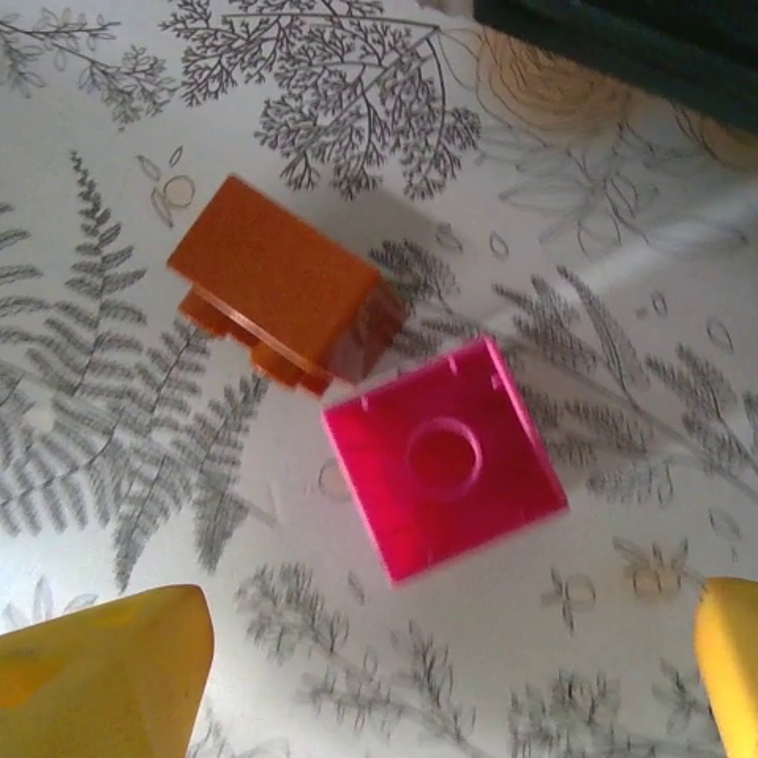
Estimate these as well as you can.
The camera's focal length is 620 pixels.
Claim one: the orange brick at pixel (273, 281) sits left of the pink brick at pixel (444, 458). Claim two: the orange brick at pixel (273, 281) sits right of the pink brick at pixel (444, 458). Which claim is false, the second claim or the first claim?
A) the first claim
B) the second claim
B

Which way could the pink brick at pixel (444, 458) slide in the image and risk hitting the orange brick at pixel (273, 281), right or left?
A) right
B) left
B

